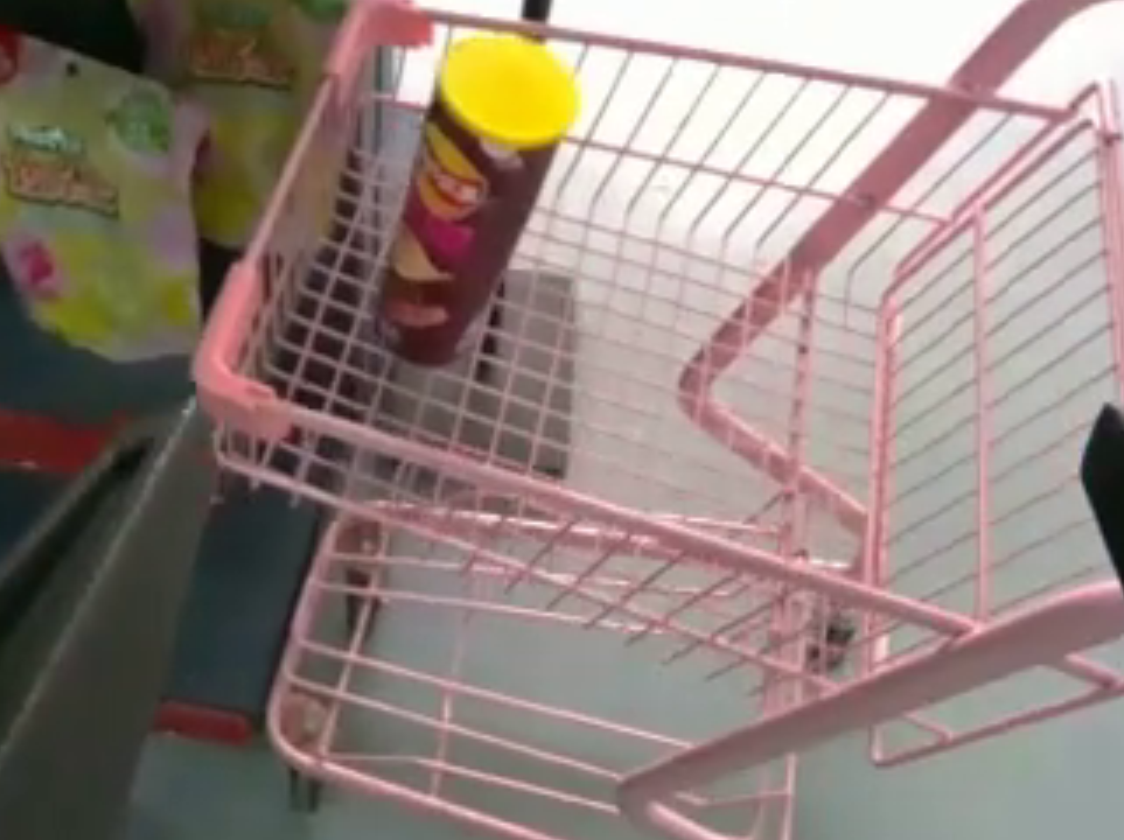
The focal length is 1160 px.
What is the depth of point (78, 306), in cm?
74.5
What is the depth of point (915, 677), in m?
0.512
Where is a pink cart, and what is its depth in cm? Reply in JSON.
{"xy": [719, 484], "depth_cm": 140.6}
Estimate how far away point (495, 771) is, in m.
1.180
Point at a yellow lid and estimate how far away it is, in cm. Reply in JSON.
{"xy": [509, 89], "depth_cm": 53.8}
